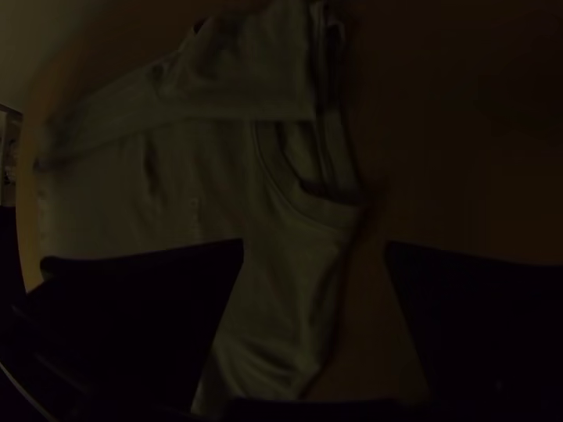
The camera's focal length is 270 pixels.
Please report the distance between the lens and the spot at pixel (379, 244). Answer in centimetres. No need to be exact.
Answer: 22 cm, roughly.
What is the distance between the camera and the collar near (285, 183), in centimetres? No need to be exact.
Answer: Roughly 24 cm.
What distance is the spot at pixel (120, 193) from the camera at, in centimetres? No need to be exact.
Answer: Its depth is about 31 cm.
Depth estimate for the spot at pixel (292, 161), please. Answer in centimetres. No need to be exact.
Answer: 23 cm from the camera.
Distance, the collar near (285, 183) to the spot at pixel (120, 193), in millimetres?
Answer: Roughly 225 mm.
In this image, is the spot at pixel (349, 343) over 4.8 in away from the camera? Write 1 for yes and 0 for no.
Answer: 1
